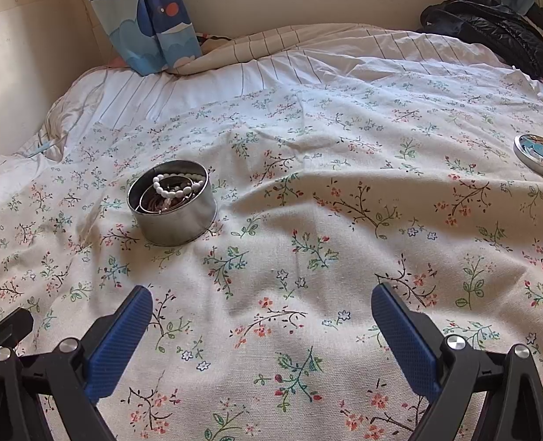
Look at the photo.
depth at pixel (40, 305): 0.219 meters
farther from viewpoint pixel (194, 45) vs pixel (394, 97): pixel (194, 45)
direct distance pixel (297, 216)–pixel (124, 318): 0.192 meters
pixel (124, 318) or pixel (378, 153) farther away: pixel (378, 153)
pixel (199, 247) range from camera: 0.265 meters
